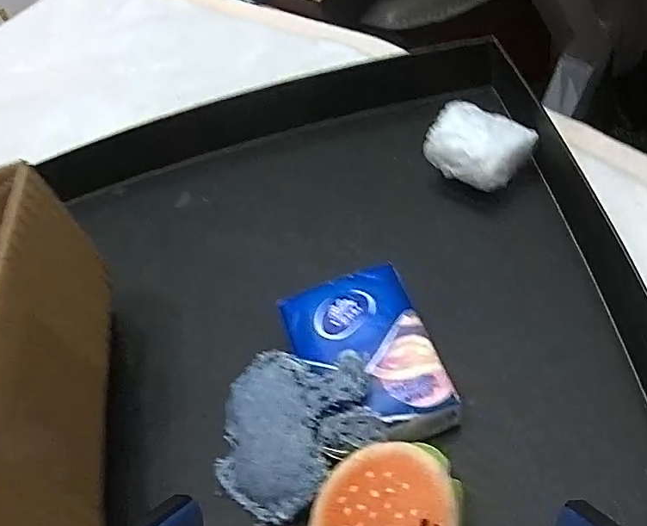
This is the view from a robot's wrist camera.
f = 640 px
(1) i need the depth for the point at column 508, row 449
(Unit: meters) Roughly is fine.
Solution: 0.22 m
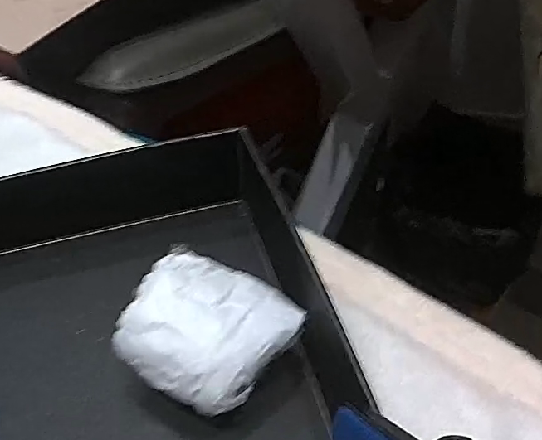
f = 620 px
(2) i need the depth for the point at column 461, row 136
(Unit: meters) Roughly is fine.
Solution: 0.58 m
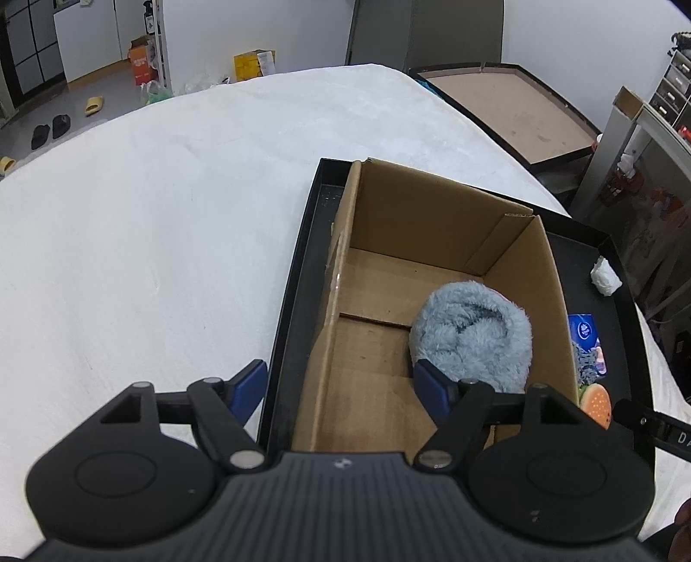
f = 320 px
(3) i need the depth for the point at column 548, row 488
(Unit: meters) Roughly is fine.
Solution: 0.04 m
